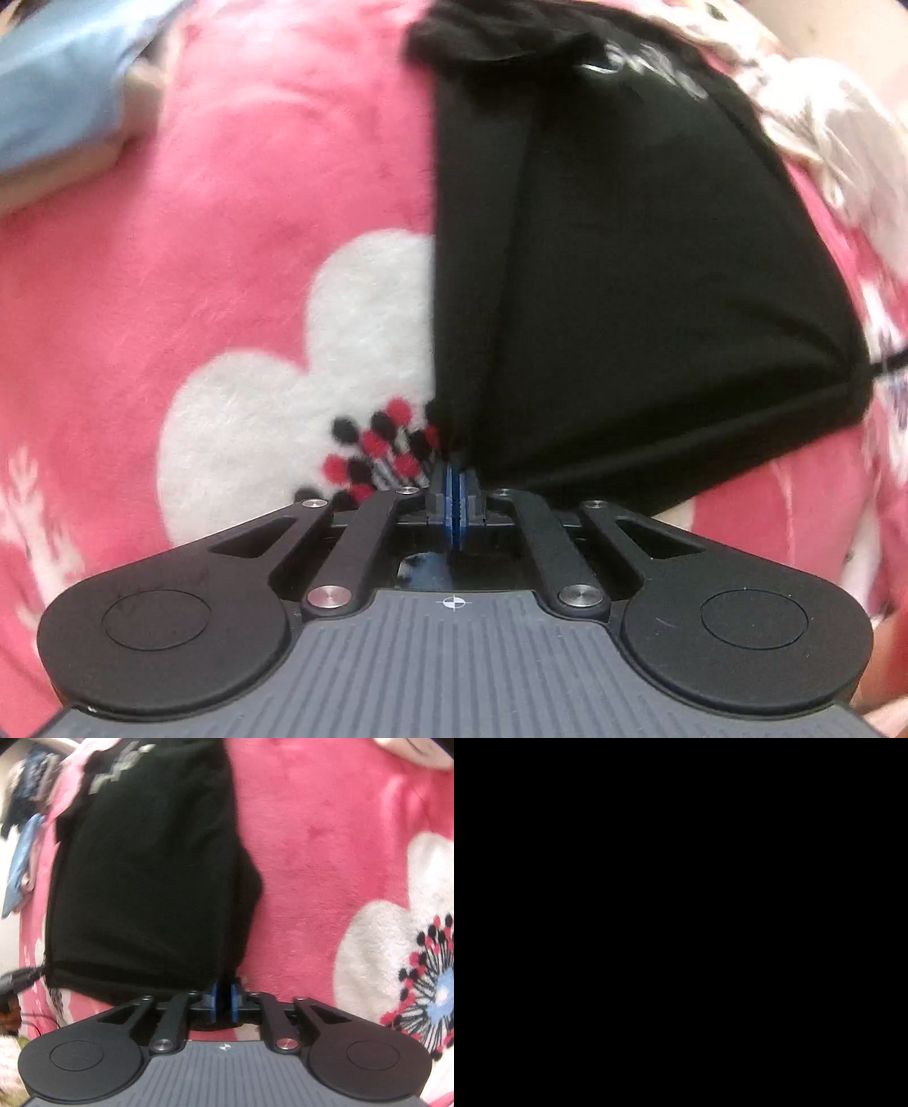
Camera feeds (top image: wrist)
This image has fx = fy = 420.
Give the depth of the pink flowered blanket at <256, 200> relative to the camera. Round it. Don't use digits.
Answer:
Six inches
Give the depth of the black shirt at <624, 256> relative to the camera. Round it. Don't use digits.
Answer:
Seven inches
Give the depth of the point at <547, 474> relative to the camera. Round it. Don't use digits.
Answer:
Six inches
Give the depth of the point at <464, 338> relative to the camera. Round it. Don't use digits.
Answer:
Six inches
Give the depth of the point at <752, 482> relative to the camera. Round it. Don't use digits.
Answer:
Seven inches
